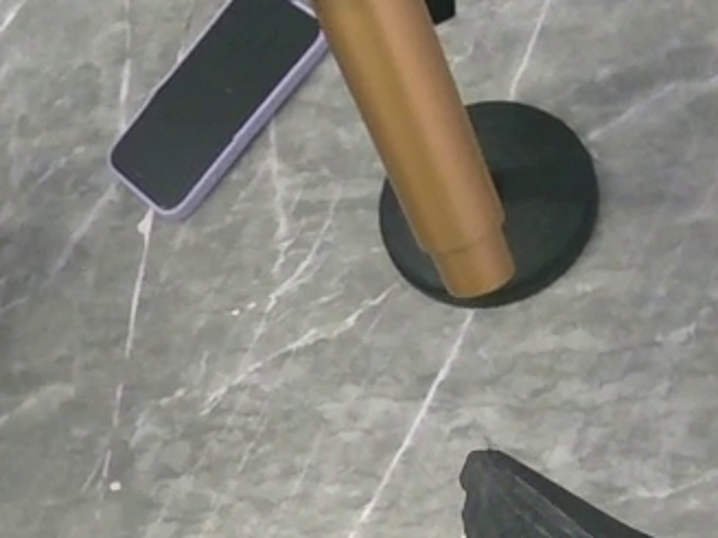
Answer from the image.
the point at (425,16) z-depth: 0.311 m
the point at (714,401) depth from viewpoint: 0.444 m
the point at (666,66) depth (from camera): 0.506 m
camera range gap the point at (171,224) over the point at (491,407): 0.101 m
